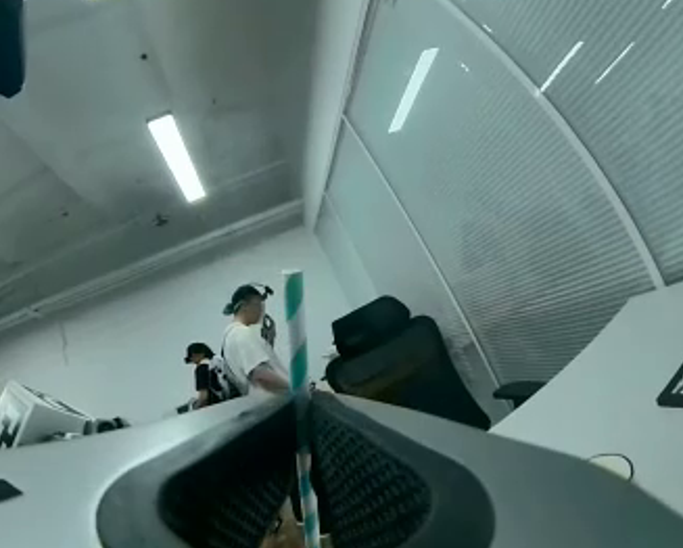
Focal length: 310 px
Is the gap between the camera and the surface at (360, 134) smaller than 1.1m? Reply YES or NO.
NO

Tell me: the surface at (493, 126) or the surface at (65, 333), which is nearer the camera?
The surface at (493, 126)

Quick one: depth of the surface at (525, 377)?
Approximately 1.49m

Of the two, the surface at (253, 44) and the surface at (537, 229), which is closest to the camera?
The surface at (537, 229)

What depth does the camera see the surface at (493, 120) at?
Approximately 1.05m

